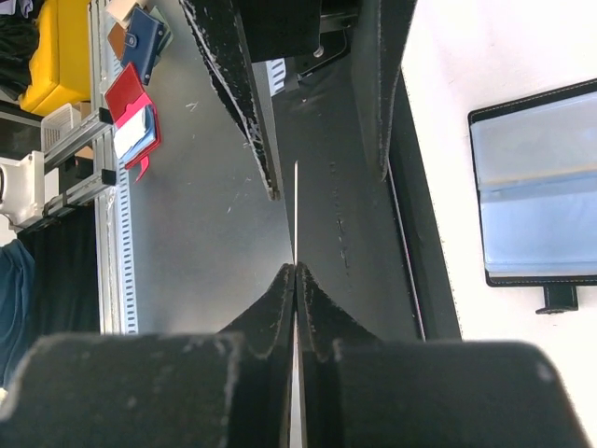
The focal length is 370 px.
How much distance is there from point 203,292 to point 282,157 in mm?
221

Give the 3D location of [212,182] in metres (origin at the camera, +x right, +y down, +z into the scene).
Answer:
(-0.125, -0.066, 0.521)

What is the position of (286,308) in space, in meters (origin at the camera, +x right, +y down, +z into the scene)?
(-0.003, 0.021, 0.096)

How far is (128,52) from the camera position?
61.9 cm

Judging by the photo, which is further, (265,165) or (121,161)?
(121,161)

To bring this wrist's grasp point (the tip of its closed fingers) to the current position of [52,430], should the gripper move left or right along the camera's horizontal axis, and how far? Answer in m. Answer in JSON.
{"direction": "left", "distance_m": 0.018}

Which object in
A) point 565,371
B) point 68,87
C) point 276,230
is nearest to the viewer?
point 565,371

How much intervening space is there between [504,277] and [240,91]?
268mm

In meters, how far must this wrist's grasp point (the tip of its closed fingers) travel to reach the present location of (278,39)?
0.11

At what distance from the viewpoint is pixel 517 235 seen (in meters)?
0.30

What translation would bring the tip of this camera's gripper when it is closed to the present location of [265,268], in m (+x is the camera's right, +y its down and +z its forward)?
(-0.041, 0.031, 0.304)

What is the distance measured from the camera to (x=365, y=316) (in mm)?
373

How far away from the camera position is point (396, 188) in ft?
1.21

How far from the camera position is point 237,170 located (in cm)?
49.5

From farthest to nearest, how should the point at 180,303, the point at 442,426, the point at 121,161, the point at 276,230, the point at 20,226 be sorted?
the point at 20,226 > the point at 121,161 > the point at 180,303 > the point at 276,230 > the point at 442,426

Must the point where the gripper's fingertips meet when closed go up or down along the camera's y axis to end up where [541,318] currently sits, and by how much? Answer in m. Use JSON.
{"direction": "down", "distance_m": 0.055}

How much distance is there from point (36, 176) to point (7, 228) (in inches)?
6.71

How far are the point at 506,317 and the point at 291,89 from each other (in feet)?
1.11

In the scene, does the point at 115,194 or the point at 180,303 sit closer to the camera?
the point at 180,303

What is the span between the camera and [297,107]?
1.442ft

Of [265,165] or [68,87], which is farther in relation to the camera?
[68,87]

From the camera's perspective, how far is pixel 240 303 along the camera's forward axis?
0.47 m

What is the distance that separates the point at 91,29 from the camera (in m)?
0.78

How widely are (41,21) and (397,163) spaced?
8.283ft

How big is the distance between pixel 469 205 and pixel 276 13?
0.24 metres

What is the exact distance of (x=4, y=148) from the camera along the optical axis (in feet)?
7.57

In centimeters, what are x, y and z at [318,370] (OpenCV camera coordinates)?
(0.2, 1.6, 4.2)
